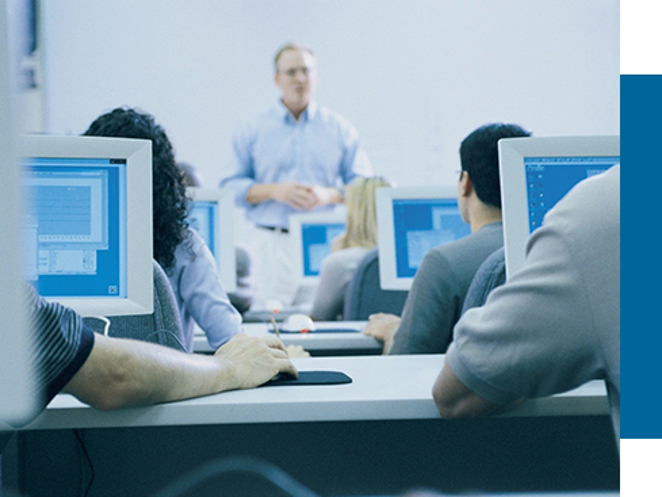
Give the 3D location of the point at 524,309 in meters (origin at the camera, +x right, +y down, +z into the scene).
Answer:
(0.18, 0.06, 0.75)

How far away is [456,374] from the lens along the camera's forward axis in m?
0.84

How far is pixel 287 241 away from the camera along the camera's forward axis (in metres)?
4.38

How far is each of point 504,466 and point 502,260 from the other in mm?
476

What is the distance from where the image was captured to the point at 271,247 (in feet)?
14.4

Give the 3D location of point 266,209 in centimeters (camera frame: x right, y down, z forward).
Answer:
(-38, -23, 453)

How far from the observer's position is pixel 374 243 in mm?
3293

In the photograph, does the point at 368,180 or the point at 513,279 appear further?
the point at 368,180

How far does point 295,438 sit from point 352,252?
5.96 ft

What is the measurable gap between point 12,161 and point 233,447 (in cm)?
79

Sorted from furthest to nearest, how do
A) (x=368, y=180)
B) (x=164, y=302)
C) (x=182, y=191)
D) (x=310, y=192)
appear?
(x=310, y=192) > (x=368, y=180) > (x=182, y=191) > (x=164, y=302)

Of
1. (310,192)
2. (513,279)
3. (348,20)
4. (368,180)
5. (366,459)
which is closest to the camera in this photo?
(513,279)

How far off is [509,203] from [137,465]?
0.78 metres

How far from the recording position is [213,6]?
5.64 metres

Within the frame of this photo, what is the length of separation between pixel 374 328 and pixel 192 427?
1114 millimetres

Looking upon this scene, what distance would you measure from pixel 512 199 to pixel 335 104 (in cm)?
437

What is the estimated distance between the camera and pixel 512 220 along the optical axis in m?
1.39

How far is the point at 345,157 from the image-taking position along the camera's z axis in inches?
192

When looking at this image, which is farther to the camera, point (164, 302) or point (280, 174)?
point (280, 174)

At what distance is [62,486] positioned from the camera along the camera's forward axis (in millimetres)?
1132

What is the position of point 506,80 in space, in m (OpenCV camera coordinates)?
(1.31, -1.25, 5.84)

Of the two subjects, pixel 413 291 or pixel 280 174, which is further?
pixel 280 174

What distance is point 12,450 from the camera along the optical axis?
1.04 m
